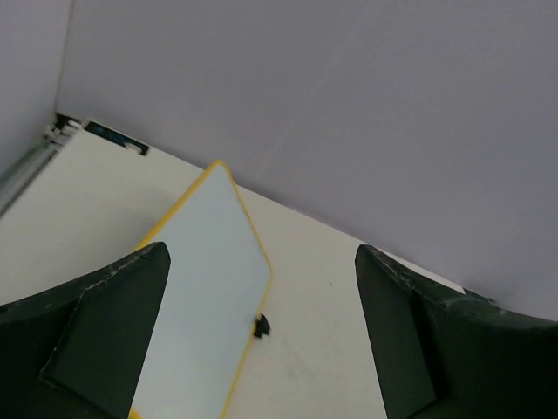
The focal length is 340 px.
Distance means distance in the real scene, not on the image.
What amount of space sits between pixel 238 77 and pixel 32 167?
0.34 metres

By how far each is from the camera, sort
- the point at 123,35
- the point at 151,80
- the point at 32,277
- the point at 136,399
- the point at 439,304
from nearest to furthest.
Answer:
1. the point at 439,304
2. the point at 136,399
3. the point at 32,277
4. the point at 123,35
5. the point at 151,80

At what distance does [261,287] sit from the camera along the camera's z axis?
1.669ft

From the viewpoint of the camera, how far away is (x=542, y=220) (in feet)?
2.55

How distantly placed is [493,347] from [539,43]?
2.193 ft

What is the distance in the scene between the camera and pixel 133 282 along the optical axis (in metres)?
0.12

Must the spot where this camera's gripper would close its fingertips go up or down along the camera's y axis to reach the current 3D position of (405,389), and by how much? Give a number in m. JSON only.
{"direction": "down", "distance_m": 0.032}

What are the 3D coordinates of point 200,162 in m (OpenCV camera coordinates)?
(-0.144, -0.099, 0.682)

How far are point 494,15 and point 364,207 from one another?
399 millimetres

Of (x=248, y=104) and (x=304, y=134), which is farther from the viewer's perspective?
(x=304, y=134)

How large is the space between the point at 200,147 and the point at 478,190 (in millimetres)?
585

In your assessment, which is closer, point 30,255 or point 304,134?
point 30,255

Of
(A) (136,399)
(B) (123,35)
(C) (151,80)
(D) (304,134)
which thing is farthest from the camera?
(D) (304,134)

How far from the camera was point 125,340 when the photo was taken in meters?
0.11

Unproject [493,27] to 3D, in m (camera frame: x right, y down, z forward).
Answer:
(0.334, -0.280, 0.512)

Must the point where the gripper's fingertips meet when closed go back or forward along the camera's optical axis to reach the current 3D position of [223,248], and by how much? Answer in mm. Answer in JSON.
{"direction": "forward", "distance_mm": 273}

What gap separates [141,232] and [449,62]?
55.1 cm

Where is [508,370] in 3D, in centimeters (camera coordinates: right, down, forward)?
(3.7, 2.5, 5.3)

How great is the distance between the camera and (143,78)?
22.35 inches

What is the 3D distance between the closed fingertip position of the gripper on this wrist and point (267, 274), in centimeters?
39.4

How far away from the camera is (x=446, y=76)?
0.56 meters

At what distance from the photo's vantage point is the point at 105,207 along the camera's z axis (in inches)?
19.55

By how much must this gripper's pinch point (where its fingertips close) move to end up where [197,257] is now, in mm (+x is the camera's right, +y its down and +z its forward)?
(-75, 32, 219)

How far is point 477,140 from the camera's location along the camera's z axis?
64.0cm

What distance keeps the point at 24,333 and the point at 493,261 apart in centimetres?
102.1

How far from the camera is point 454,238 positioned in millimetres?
820

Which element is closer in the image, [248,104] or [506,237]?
[248,104]
